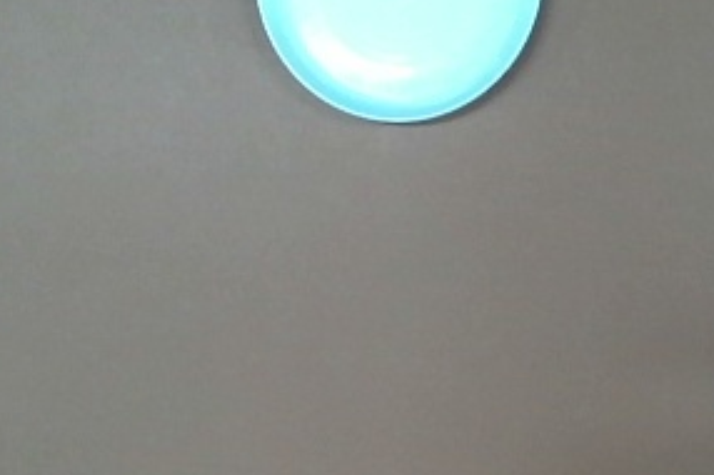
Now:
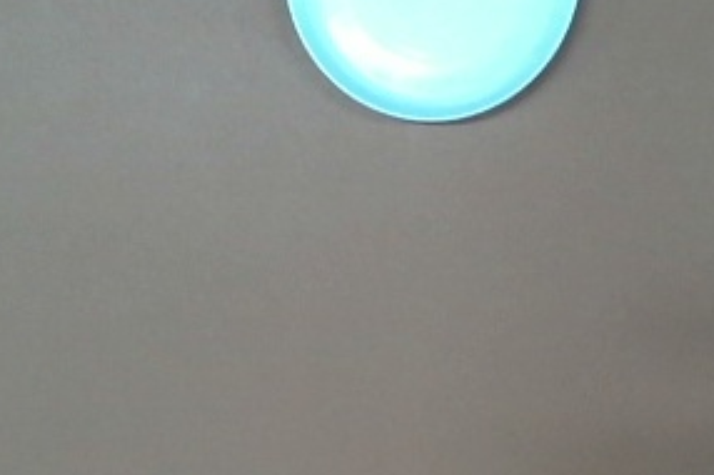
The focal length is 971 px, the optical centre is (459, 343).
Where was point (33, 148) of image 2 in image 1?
[16, 157]
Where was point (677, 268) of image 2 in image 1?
[646, 260]
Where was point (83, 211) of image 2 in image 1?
[65, 217]
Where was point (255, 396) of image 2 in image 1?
[237, 395]
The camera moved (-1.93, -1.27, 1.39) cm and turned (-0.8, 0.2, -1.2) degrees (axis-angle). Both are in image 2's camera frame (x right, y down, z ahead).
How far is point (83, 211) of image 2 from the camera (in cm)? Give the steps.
Match in image 1: (65, 217)
Lens distortion: small
With the camera's turn undone = (65, 217) rotated by (0.8, -0.2, 1.2) degrees = (63, 195)
Parallax in x = 63 - 83 = -20 px
Pixels from centre = 63 - 459 = -396 px
Depth = (focal length × move right - pixels from centre × move ahead) / parallax = (971 × (-1.93) - (-396) × 1.39) / (-20) = (-1874.03 - (-550.44)) / (-20) = -1323.59 / (-20) = 66.2 cm
